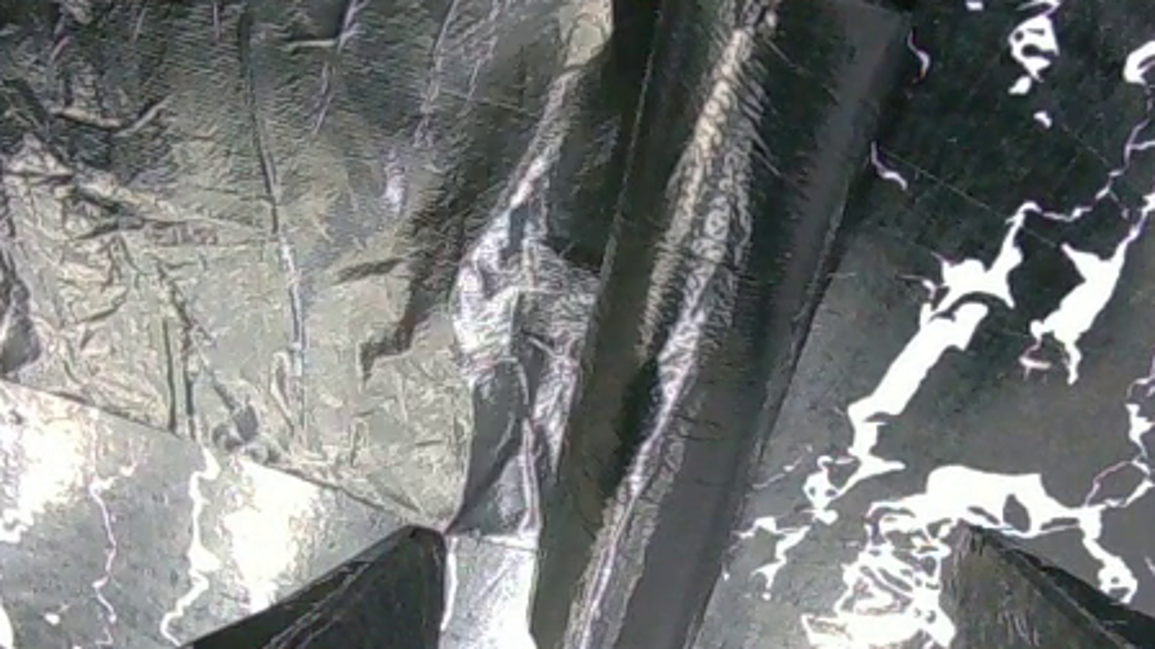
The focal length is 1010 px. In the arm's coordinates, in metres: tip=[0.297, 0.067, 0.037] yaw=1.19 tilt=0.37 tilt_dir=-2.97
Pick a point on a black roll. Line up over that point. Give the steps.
Black roll: pixel (782, 42)
Spot straight below the gripper: (701, 557)
Gap right in the picture: about 0.011 m
Gap up in the picture: about 0.073 m
Picture right, in the arm's axes = (cos(yaw), sin(yaw)) = (cos(1.19), sin(1.19)) = (0.372, 0.928)
Picture up, in the arm's axes = (-sin(yaw), cos(yaw)) = (-0.928, 0.372)
Move = gap right * picture right + gap up * picture up = 0.011 * (0.372, 0.928) + 0.073 * (-0.928, 0.372) = (-0.064, 0.037) m
Target = tip + move = (0.297, 0.067) + (-0.064, 0.037) = (0.233, 0.104) m
Distance to move = sqrt((-0.064)^2 + 0.037^2) = 0.074 m
Lined up before moving (within 0.02 m)? 0.074 >= 0.02, so no
